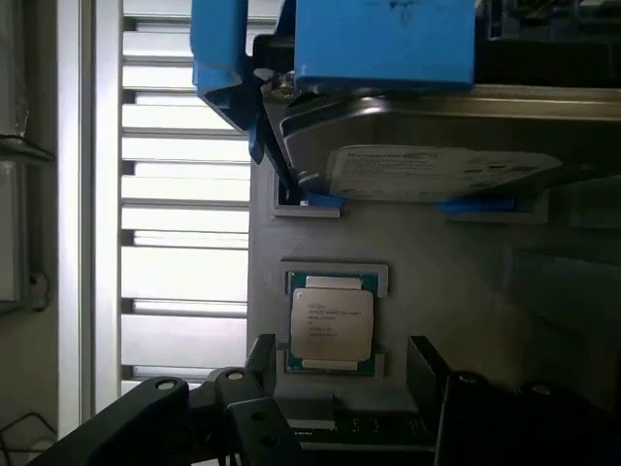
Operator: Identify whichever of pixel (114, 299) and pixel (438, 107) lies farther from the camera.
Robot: Pixel (114, 299)
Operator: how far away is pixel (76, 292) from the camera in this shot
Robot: 8.7 in
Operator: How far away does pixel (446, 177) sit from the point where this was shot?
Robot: 4.9 in
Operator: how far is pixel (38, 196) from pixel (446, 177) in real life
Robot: 48.3 in
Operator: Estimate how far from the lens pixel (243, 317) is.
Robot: 8.7 in
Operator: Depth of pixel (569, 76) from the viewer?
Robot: 2.4 in
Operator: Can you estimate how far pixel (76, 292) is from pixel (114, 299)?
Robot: 0.9 in
